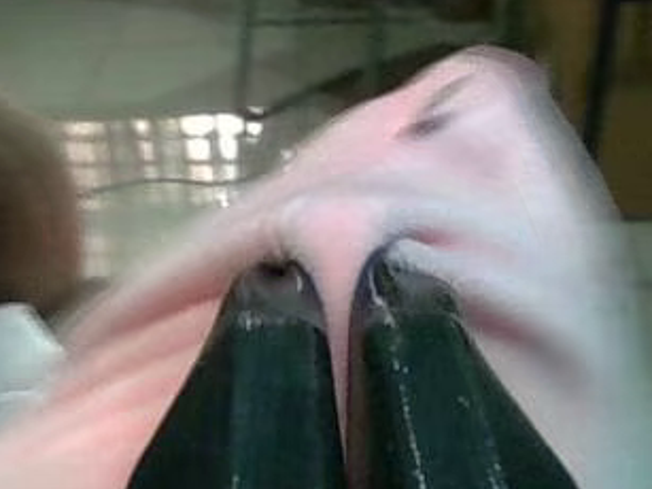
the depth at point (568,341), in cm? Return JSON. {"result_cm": 11.7}
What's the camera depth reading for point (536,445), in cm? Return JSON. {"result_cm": 6.8}
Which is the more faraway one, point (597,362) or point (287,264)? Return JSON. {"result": "point (597,362)"}
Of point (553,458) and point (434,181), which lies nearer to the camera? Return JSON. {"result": "point (553,458)"}
